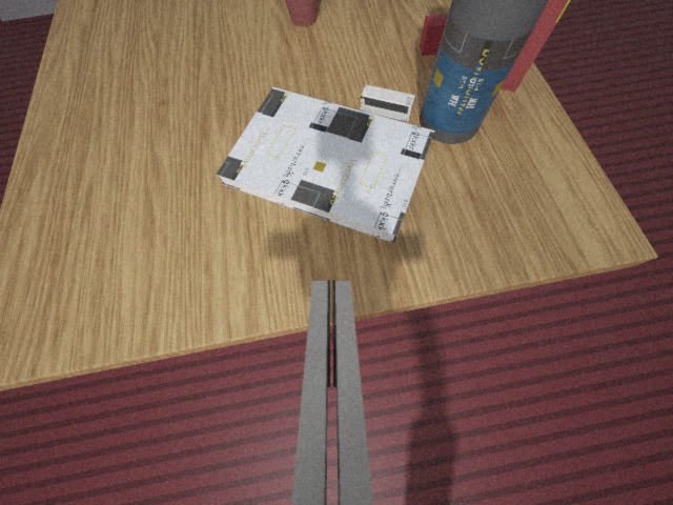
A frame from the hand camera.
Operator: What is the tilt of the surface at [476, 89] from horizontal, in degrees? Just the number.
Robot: 90
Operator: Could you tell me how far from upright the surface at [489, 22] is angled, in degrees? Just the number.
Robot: 0
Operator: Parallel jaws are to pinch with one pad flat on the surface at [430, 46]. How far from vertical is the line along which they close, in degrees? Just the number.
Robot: 90
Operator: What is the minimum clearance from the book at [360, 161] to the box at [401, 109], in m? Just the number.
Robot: 0.015
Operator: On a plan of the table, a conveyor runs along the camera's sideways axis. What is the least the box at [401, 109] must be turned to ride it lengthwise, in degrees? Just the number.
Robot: 19
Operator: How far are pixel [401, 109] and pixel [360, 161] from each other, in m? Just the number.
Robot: 0.084
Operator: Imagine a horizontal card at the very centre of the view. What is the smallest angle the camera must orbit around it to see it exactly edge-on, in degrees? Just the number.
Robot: 68
